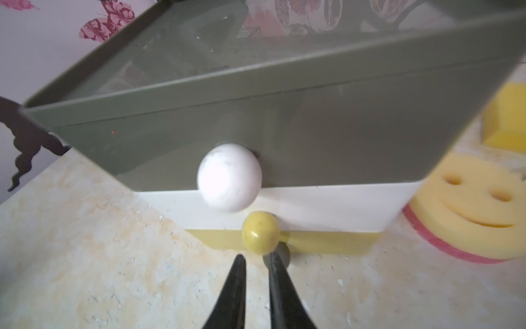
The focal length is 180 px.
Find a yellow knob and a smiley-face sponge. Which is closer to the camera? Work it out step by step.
Yellow knob: pixel (260, 236), depth ≈ 12.5 cm
Smiley-face sponge: pixel (472, 210), depth ≈ 17.5 cm
Comparison: 12.5 < 17.5
Answer: yellow knob
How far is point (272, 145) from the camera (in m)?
0.081
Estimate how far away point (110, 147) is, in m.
0.095
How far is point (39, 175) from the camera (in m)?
0.475
